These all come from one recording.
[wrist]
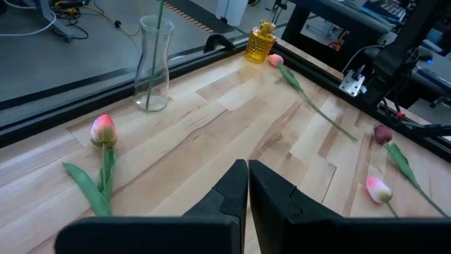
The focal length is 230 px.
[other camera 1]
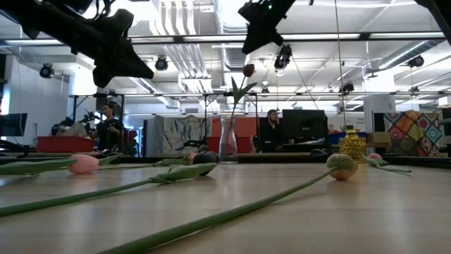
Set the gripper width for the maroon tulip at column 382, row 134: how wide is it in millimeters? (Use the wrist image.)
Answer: 41
